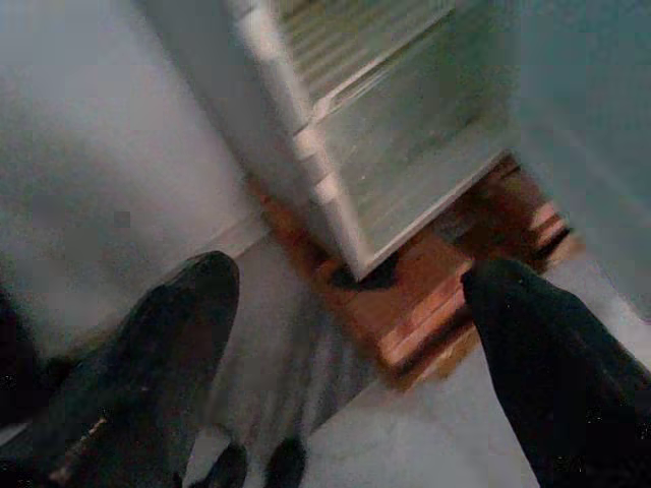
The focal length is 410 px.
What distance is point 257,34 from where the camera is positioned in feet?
1.035

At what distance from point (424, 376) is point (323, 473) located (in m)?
0.250

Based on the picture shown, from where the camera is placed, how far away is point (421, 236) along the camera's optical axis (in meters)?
0.723

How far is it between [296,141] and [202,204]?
594 millimetres

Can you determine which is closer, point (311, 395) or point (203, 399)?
point (203, 399)

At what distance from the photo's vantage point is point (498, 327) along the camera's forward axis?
0.087 metres

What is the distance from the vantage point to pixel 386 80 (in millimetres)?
644

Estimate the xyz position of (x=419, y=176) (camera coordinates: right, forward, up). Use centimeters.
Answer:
(17.6, 76.4, 12.1)

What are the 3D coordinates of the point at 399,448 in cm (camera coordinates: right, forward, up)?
(12.9, 71.4, -36.2)

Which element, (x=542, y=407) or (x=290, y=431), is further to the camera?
(x=290, y=431)

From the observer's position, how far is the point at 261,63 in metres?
0.335

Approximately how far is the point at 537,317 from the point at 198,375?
0.063 m

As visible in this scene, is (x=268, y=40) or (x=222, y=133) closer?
(x=268, y=40)

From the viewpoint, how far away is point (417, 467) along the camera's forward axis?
0.690 meters

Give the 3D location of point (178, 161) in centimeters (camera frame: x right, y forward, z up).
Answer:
(-30.6, 85.5, 16.7)

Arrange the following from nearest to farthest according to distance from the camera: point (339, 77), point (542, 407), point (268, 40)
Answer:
1. point (542, 407)
2. point (268, 40)
3. point (339, 77)

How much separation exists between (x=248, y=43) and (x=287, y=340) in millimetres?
686

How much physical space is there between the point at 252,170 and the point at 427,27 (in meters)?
0.409

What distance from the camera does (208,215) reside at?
97.3 cm

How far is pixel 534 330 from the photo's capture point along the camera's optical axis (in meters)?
0.074

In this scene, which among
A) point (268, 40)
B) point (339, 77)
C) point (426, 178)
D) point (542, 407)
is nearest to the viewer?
point (542, 407)

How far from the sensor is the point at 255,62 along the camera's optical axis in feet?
1.111
